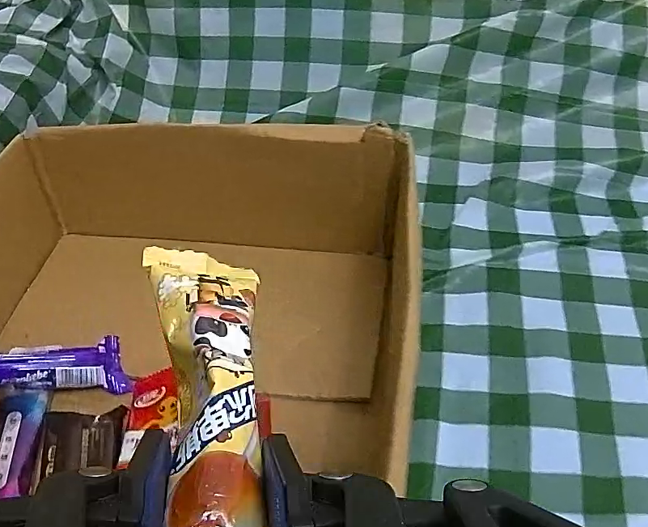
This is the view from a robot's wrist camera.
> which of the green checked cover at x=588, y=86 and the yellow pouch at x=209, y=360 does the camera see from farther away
Between the green checked cover at x=588, y=86 and the yellow pouch at x=209, y=360, the one lying at greater depth is the green checked cover.
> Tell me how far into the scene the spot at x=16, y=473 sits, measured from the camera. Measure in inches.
The camera sees the spot at x=16, y=473 at a depth of 11.4 in.
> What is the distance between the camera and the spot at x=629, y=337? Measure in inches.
From the lens, the spot at x=629, y=337 is about 15.7 in away.
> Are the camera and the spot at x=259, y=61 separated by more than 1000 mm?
Nope.
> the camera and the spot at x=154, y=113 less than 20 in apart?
Nope.
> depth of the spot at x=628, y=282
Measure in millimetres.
In this image, the depth of the spot at x=628, y=282 is roughly 436 mm.
